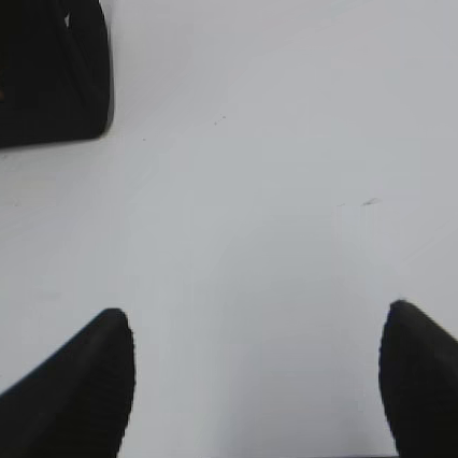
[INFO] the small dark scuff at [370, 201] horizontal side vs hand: right
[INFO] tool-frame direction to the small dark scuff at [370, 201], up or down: down
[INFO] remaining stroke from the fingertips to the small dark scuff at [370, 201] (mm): 274
